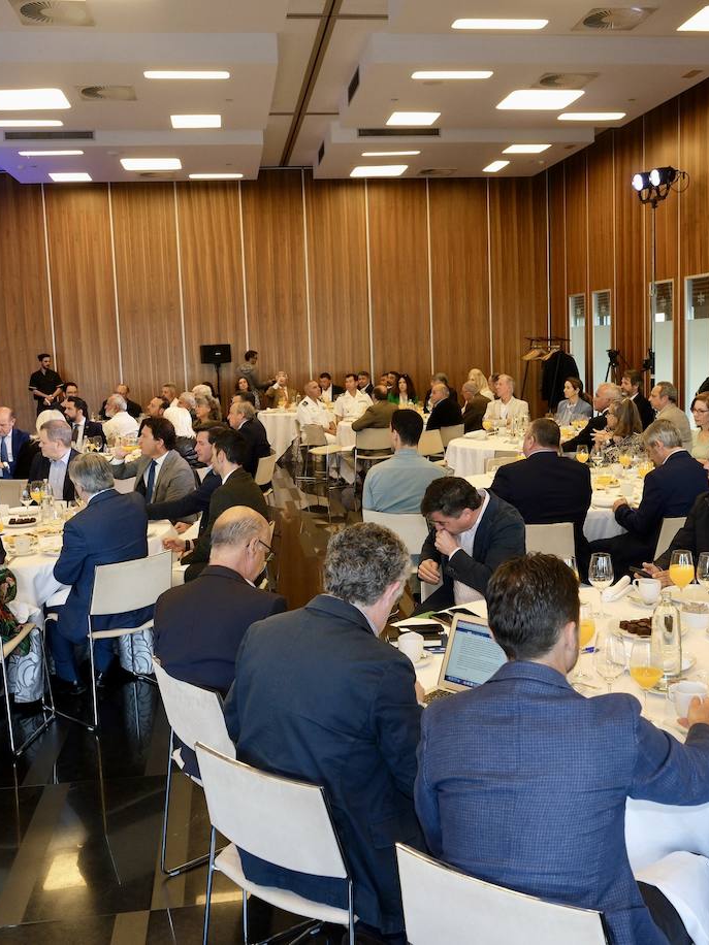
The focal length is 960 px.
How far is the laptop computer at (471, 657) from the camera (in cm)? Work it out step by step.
Edge pixels: (462, 614), (434, 699)
Actual size ≈ 25.8 cm
Size in pixels = √((462 − 434)² + (699 − 614)²) = 89 px
Depth = focal length × actual size / size in pixels = 960 × 25.8 / 89 = 278.3 cm
